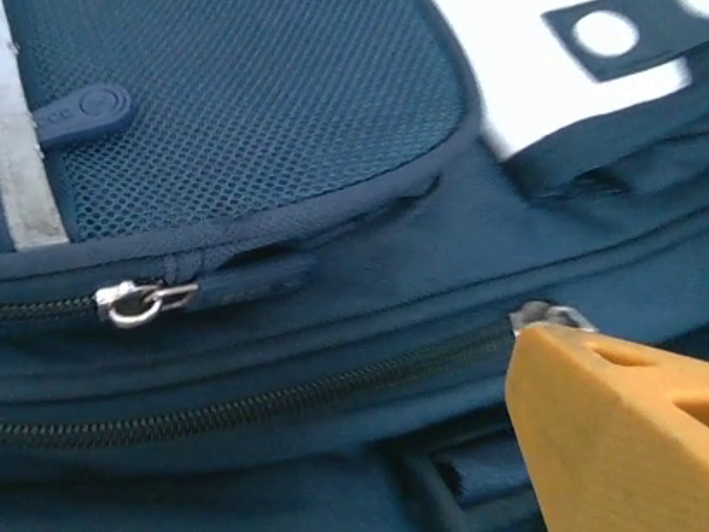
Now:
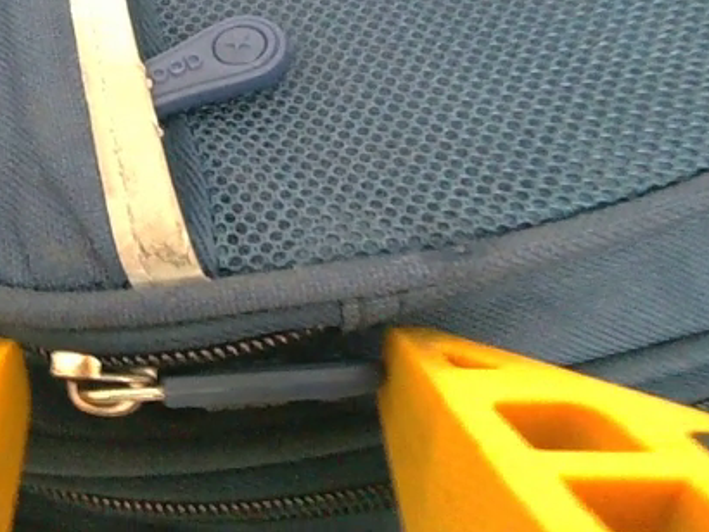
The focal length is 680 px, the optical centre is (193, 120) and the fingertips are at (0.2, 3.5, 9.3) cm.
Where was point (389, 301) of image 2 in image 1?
[194, 255]
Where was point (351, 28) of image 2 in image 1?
[177, 92]
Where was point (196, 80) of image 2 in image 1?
[68, 125]
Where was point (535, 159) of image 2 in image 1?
[289, 167]
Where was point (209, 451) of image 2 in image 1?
[79, 382]
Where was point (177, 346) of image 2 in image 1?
[52, 295]
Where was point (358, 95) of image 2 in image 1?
[179, 134]
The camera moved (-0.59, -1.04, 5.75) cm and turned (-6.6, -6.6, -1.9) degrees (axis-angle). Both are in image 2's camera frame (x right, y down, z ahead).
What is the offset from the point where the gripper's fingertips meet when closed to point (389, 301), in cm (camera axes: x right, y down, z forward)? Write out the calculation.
In image 1: (194, 255)
Lens distortion: small
Without the rotation = (194, 255) rotated by (6.6, 6.6, 1.9) degrees = (269, 177)
Shift in y = 177 - 301 = -124 px
Pixels from centre = 177 - 120 = 57 px
Depth = (focal length × move down - pixels from centre × move ahead) / shift = (680 × (-1.04) - 57 × 5.75) / (-124) = (-707.2 - 327.75) / (-124) = -1034.95 / (-124) = 8.3 cm
Right of the camera = (x - centre x) × depth / focal length = (389 - 193) × 8.3 / 680 = 2.4 cm
Down from the camera = (y - centre y) × depth / focal length = (301 - 120) × 8.3 / 680 = 2.2 cm
From the fingertips = (right, down, depth) - fingertips = (2.4, 2.2, 8.3) - (0.2, 3.5, 9.3) = (2.2, -1.3, -1.0) cm
Between the fingers? maybe
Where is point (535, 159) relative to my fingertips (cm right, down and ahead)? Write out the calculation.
In image 1: (289, 167)
Lens distortion: small
Without the rotation = (289, 167) rotated by (6.6, 6.6, 1.9) degrees = (370, 93)
Shift in x = 370 - 535 = -165 px
Pixels from centre = 370 - 193 = 177 px
Depth = (focal length × move right - pixels from centre × move ahead) / shift = (680 × (-0.59) - 177 × 5.75) / (-165) = (-401.2 - 1017.75) / (-165) = -1418.95 / (-165) = 8.6 cm
Right of the camera = (x - centre x) × depth / focal length = (535 - 193) × 8.6 / 680 = 4.3 cm
Down from the camera = (y - centre y) × depth / focal length = (159 - 120) × 8.6 / 680 = 0.5 cm
From the fingertips = (right, down, depth) - fingertips = (4.3, 0.5, 8.6) - (0.2, 3.5, 9.3) = (4.1, -3.0, -0.7) cm
Between the fingers? no
